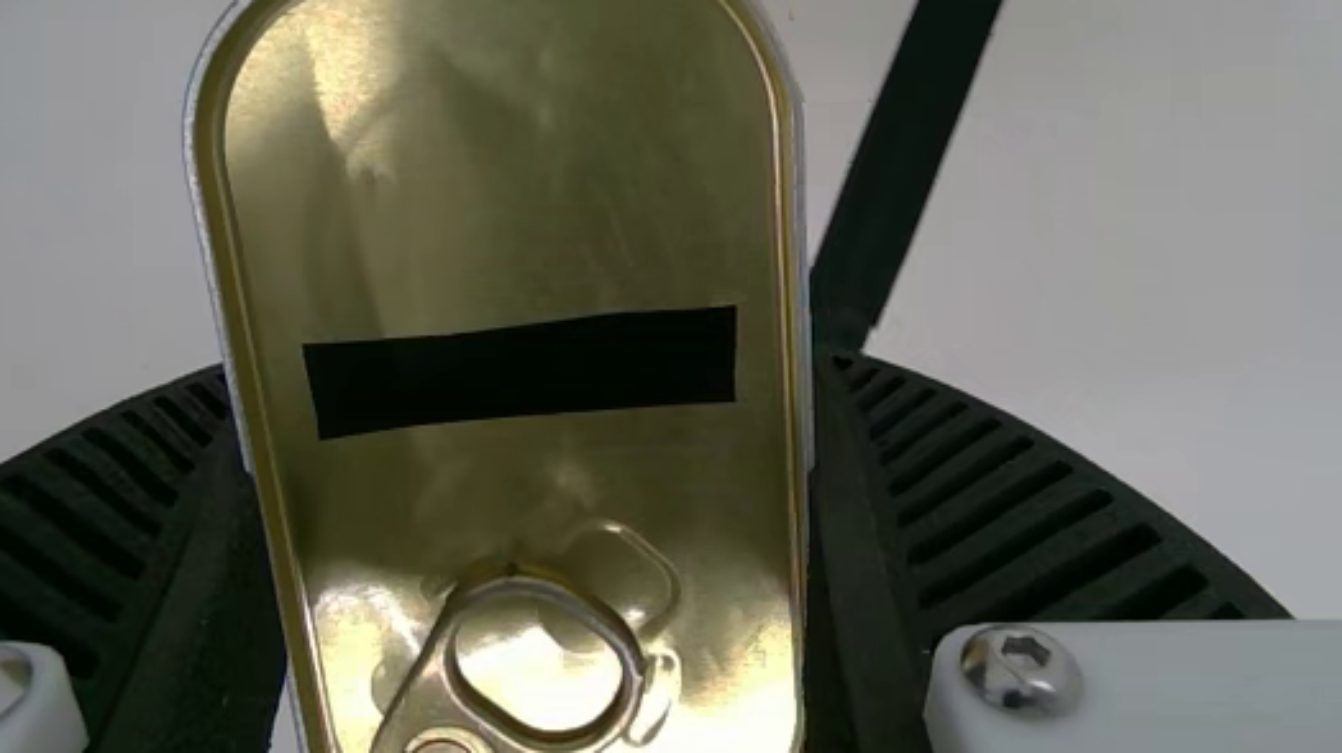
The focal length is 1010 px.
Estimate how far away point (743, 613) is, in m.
0.100
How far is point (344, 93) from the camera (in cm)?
9.1
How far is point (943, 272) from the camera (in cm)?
23.2
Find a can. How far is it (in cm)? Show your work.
Position in the image: (498, 167)
Edges: (241, 429), (808, 393)
Apparent size = √((808 − 241)² + (429 − 393)²) = 568 px
Physical size ≈ 5.4 cm
Distance from the camera = focal length × physical size ÷ apparent size = 1010 × 5.4 ÷ 568 = 9.6 cm
